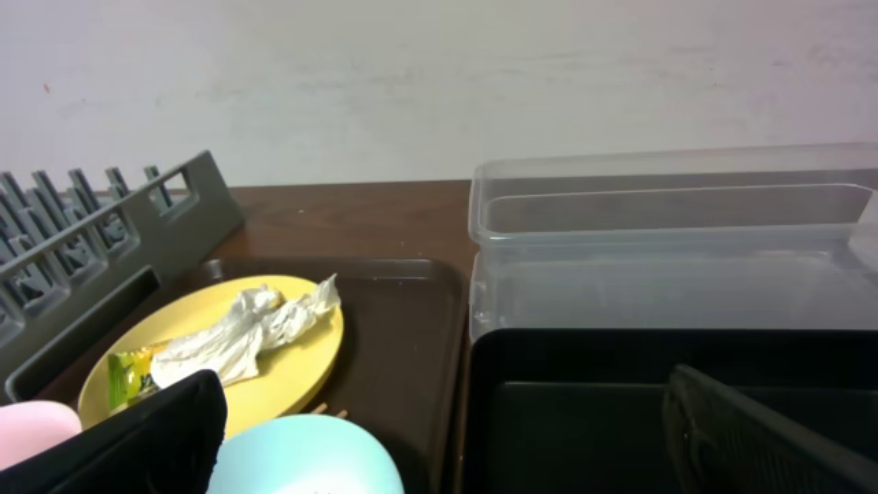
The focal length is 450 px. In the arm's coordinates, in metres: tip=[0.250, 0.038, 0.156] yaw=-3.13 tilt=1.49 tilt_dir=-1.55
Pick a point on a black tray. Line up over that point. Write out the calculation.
Black tray: pixel (565, 432)
Spot straight below the gripper: below the image
Error right in the image: about 0.059 m
Error up in the image: about 0.115 m
Image right, in the arm's axes = (cos(yaw), sin(yaw)) = (cos(-3.13), sin(-3.13)) = (-1.000, -0.012)
Image up, in the arm's axes = (-sin(yaw), cos(yaw)) = (0.012, -1.000)
Move = error right * image right + error up * image up = 0.059 * (-1.000, -0.012) + 0.115 * (0.012, -1.000) = (-0.058, -0.116) m
Goal = tip + move = (0.250, 0.038) + (-0.058, -0.116) = (0.192, -0.078) m
Distance to move = sqrt((-0.058)^2 + (-0.116)^2) = 0.130 m
Lined up before moving (within 0.02 m)? 0.130 >= 0.02, so no
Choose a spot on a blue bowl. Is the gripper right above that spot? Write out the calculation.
Blue bowl: pixel (306, 453)
Spot straight below the gripper: below the image
Error right in the image: about -0.089 m
Error up in the image: about 0.091 m
Image right, in the arm's axes = (cos(yaw), sin(yaw)) = (cos(-3.13), sin(-3.13)) = (-1.000, -0.012)
Image up, in the arm's axes = (-sin(yaw), cos(yaw)) = (0.012, -1.000)
Move = error right * image right + error up * image up = -0.089 * (-1.000, -0.012) + 0.091 * (0.012, -1.000) = (0.090, -0.090) m
Goal = tip + move = (0.250, 0.038) + (0.090, -0.090) = (0.340, -0.052) m
Distance to move = sqrt(0.090^2 + (-0.090)^2) = 0.127 m
Lined up (within 0.02 m)? 0.127 >= 0.02, so no
